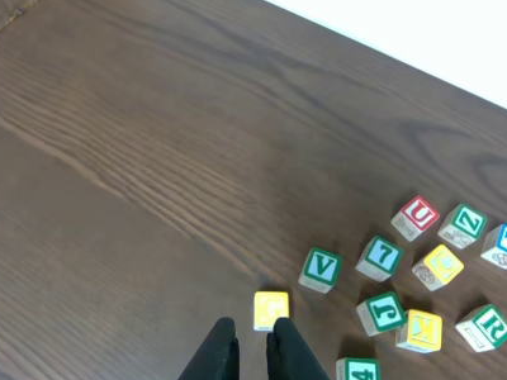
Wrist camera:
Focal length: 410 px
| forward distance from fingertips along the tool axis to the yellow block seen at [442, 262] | 25.5 centimetres |
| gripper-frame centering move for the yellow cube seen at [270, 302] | right 1.9 centimetres / down 17.7 centimetres |
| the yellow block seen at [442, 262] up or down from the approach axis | down |
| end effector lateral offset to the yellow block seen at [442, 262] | right 18.6 centimetres |
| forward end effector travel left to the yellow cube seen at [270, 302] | 22.0 centimetres |
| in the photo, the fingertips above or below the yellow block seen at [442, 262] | below |
